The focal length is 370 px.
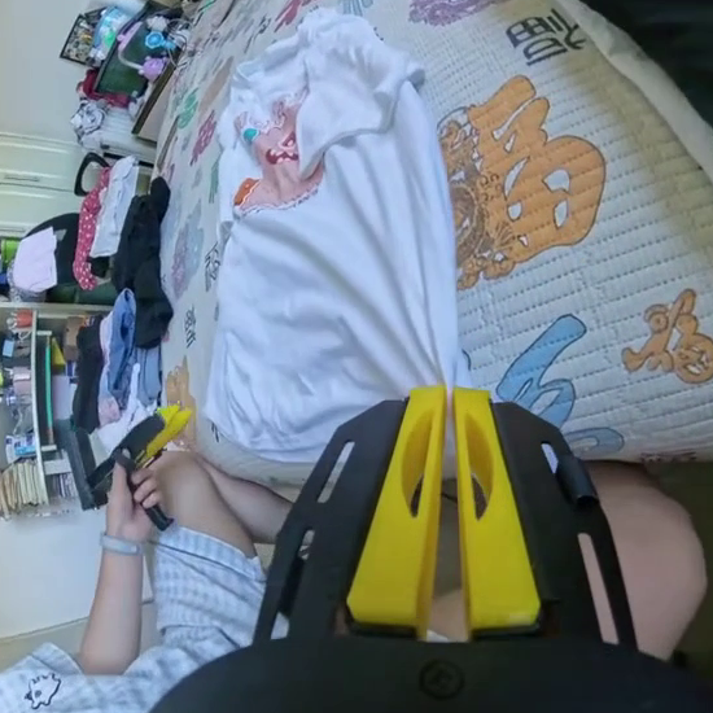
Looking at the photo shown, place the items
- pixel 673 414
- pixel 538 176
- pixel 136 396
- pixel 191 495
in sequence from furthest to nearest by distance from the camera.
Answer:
pixel 136 396 > pixel 191 495 > pixel 538 176 > pixel 673 414

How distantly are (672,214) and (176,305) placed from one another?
2.785 feet

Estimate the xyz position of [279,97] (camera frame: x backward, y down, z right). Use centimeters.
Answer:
(-50.3, -40.2, -14.1)

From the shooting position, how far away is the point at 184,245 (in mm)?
767

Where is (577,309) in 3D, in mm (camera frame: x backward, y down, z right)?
(-212, -35, 145)

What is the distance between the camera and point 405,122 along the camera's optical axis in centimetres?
31.4

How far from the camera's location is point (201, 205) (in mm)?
718

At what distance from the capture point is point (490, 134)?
10.44 inches

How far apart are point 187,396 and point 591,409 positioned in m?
0.715

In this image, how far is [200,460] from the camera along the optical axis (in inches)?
27.86

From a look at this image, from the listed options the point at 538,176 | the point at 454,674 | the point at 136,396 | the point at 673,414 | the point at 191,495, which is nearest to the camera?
the point at 454,674

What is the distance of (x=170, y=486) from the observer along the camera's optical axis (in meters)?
0.652

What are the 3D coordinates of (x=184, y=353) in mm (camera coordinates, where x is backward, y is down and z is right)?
(-723, -13, -353)

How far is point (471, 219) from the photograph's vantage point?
274 millimetres

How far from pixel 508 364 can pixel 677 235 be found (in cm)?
15.0

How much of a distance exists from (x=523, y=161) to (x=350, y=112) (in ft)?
0.735

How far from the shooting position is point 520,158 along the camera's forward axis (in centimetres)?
24.5

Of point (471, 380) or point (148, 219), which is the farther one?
point (148, 219)

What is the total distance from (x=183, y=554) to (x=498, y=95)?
0.742 m

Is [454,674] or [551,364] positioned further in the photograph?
[551,364]

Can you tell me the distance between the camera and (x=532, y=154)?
0.782 feet

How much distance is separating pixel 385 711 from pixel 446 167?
13.58 inches

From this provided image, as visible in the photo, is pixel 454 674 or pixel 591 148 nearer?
pixel 454 674
